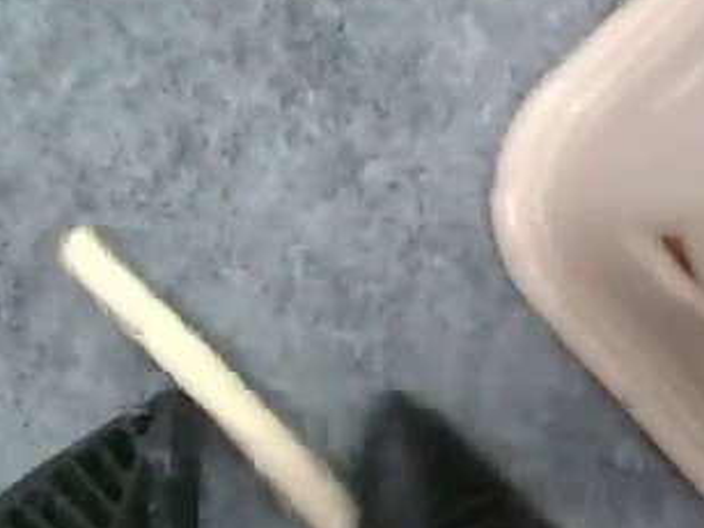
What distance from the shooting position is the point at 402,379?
0.401 feet

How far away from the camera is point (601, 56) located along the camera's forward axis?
0.121m

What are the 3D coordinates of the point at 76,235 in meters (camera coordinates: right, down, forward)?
(-0.030, -0.003, 0.111)

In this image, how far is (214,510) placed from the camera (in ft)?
0.388

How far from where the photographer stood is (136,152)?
0.113 m

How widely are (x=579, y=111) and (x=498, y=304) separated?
0.079 ft

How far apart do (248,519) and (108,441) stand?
2.0 centimetres

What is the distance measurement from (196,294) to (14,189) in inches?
0.90

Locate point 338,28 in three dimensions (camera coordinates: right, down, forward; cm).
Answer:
(-0.2, -2.7, 11.7)

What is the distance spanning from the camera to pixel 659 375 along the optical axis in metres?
0.122

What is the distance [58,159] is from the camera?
0.364 feet

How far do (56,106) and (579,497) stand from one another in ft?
0.254

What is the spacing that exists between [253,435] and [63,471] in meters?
0.022

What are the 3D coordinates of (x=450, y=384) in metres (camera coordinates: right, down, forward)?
(0.012, 0.014, 0.124)

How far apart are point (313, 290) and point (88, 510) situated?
3.5 cm

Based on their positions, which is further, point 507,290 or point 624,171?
point 507,290

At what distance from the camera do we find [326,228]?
0.389 ft

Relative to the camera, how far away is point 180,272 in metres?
0.115

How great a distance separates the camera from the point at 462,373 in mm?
124
